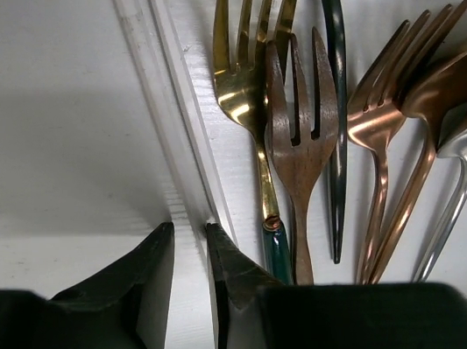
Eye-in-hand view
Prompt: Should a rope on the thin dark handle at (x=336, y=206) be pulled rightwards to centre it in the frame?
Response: no

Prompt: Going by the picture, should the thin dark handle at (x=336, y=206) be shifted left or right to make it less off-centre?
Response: left

